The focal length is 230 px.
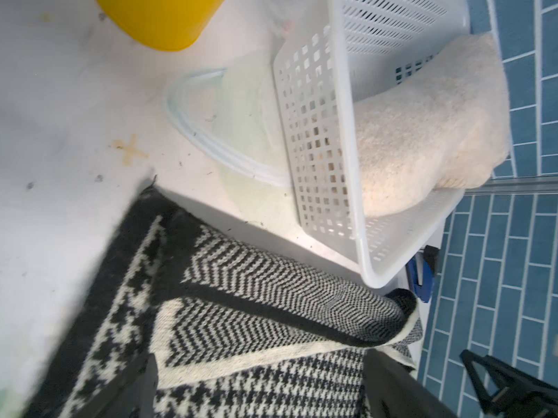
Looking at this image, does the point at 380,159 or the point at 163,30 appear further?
the point at 380,159

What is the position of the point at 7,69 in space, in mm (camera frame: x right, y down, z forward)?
(-160, -77, 129)

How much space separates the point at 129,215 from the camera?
173 mm

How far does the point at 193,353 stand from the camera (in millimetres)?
202

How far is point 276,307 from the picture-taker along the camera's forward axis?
9.93 inches

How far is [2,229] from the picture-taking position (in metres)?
0.13

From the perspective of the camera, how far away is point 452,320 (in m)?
0.69

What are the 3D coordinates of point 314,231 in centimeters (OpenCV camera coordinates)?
(4.0, 2.5, 27.2)

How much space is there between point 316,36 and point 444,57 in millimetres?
260

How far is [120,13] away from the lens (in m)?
0.15

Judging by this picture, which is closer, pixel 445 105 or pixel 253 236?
pixel 253 236

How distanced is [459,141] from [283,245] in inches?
9.77

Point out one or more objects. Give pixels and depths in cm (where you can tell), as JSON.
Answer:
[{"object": "scarf", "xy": [258, 326], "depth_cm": 25.0}, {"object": "white perforated basket", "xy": [316, 144], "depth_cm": 22.0}, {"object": "clear plastic bag", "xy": [222, 126]}, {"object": "cream rolled cloth", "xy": [422, 120], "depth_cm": 27.8}]

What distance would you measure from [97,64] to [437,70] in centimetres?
37.8

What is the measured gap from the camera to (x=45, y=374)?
0.465 feet

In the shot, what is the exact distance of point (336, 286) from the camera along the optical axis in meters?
0.32

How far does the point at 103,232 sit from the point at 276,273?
15.8cm

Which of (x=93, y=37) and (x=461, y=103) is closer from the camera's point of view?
(x=93, y=37)
